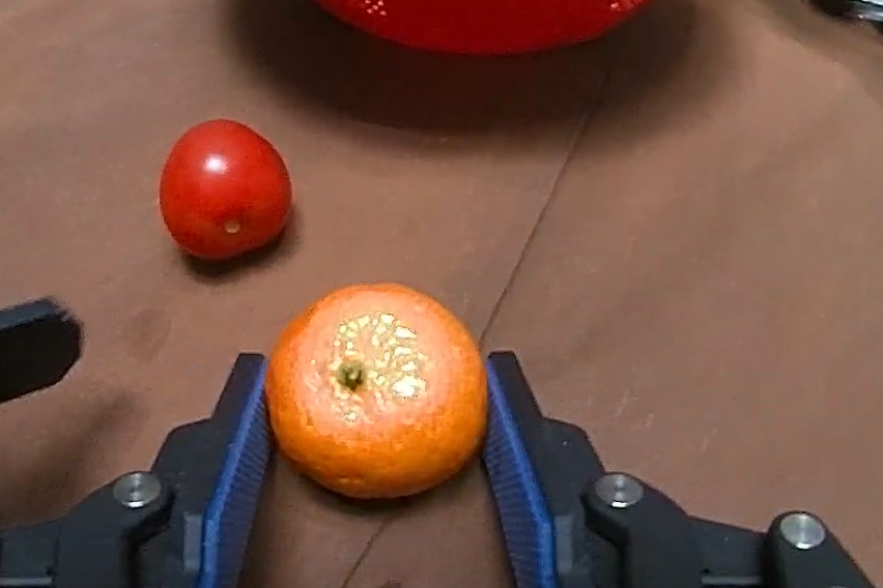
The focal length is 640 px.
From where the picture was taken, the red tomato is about 13.5 cm away.
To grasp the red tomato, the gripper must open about 3.0 cm.
